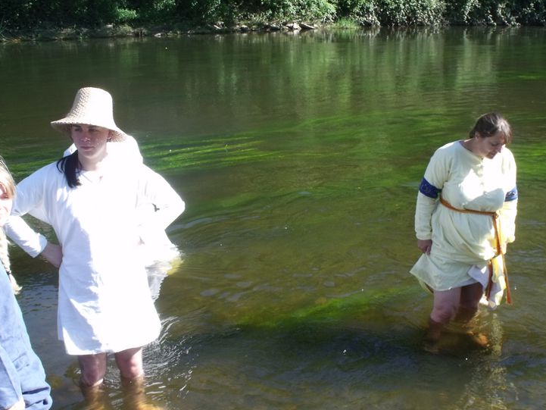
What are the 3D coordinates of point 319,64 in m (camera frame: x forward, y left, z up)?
(21.25, -1.38, 4.12)

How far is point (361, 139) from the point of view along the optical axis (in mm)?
11327

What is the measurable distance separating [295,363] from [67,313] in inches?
66.6

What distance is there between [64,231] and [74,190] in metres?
0.23

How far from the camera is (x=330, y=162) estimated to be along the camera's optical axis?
394 inches

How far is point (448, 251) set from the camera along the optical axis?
466cm

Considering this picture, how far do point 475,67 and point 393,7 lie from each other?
17977 mm

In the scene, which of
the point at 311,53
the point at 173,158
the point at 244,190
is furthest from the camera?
the point at 311,53

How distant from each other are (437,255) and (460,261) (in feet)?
0.51

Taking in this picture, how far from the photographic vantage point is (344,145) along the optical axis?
1100 cm

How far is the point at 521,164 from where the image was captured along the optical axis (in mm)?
9545

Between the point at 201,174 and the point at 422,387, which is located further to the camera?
the point at 201,174

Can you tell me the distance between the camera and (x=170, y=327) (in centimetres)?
555

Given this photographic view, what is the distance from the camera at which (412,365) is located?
4782 mm

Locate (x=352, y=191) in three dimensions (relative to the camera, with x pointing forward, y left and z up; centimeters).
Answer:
(865, -95, 16)

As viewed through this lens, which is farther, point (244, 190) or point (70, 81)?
point (70, 81)

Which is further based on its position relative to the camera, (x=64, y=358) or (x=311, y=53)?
(x=311, y=53)

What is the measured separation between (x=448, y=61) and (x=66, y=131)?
62.3ft

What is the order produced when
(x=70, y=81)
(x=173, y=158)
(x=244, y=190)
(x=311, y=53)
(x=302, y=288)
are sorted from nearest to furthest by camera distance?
(x=302, y=288) < (x=244, y=190) < (x=173, y=158) < (x=70, y=81) < (x=311, y=53)

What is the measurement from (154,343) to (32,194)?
5.98 feet

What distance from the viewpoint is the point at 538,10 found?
3777 cm

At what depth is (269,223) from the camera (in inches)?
305

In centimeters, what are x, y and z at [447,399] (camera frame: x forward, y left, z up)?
(436, -107, -119)
